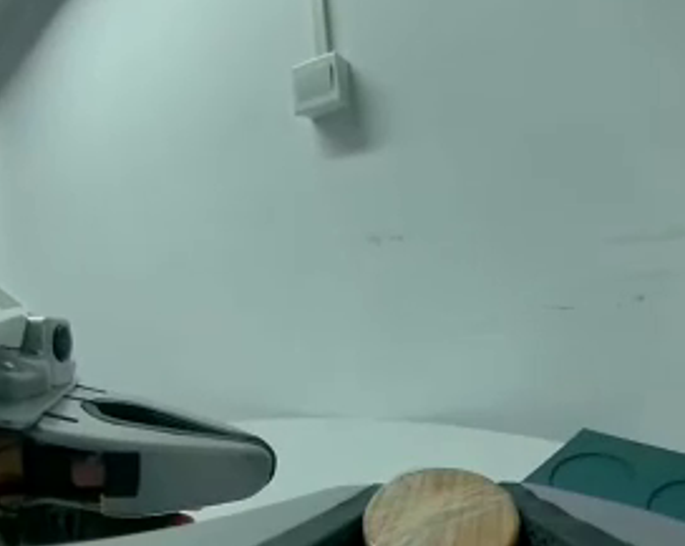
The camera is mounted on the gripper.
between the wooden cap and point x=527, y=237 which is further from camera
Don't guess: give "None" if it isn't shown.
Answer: Point x=527, y=237.
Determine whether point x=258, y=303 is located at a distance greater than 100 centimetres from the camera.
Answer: No.
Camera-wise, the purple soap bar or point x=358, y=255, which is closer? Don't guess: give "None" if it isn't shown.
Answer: None
